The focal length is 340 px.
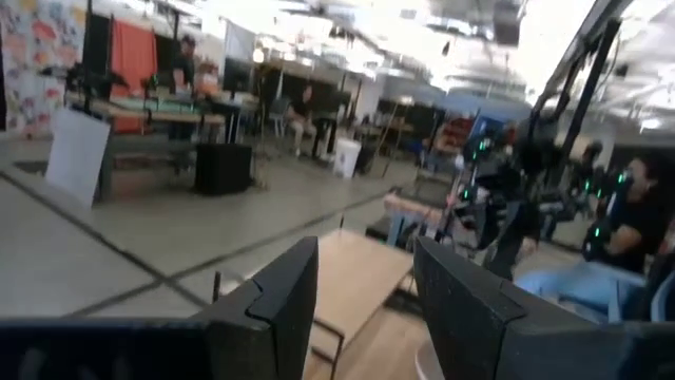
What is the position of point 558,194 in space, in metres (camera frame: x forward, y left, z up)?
(0.477, -0.308, -0.003)

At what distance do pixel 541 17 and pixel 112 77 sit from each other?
4.598 metres

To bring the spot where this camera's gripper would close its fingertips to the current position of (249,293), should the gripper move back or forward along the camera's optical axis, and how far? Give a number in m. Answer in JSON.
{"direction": "back", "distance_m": 0.042}

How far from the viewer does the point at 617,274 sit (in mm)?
1675

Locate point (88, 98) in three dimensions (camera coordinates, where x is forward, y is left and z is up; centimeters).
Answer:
(310.7, 231.6, 86.3)

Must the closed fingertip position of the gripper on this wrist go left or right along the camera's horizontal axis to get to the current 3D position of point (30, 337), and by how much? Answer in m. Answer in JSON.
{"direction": "left", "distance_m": 0.042}

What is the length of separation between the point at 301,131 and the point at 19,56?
3443 mm

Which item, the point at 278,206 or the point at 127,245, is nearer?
the point at 127,245

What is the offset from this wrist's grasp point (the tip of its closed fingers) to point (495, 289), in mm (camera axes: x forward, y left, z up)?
(-39, -22, -1)

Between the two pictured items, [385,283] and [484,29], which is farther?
[484,29]

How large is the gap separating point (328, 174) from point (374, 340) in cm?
494.1

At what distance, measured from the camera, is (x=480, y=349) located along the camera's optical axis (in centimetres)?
6.8

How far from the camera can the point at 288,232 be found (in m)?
3.366

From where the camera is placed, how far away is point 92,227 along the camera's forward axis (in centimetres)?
264.5

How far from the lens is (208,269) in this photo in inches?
95.23

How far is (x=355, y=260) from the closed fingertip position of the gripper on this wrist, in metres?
0.585

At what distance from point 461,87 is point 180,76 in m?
3.552

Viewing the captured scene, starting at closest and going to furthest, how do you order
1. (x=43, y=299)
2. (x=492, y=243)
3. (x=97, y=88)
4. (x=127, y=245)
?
(x=492, y=243) → (x=43, y=299) → (x=127, y=245) → (x=97, y=88)

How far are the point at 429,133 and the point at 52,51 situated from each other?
4819 millimetres

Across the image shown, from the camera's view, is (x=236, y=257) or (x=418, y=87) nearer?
(x=236, y=257)

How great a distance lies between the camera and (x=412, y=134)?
495.7 cm

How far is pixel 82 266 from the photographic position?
84.68 inches

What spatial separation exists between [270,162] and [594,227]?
14.704ft

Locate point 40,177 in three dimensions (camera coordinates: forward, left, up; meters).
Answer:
(3.357, 2.975, 0.147)

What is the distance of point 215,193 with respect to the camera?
12.664 ft

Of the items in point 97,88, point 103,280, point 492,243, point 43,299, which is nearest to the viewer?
point 492,243

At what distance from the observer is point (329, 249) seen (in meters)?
0.700
